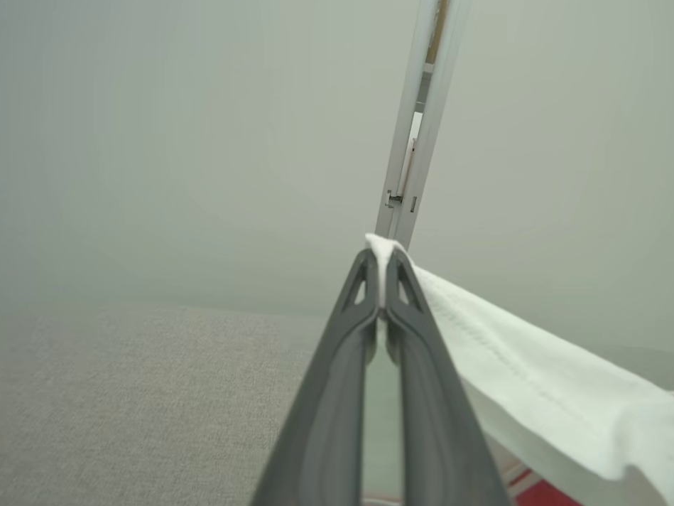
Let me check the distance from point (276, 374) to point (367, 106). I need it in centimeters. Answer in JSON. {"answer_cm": 51.0}
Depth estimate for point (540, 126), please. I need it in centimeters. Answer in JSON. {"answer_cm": 66.1}
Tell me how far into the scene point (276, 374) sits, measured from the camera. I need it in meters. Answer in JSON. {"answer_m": 0.366}
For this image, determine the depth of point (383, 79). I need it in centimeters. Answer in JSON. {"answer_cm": 63.3}
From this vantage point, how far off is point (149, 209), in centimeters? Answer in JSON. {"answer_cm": 71.3}
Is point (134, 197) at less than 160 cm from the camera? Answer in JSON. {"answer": true}
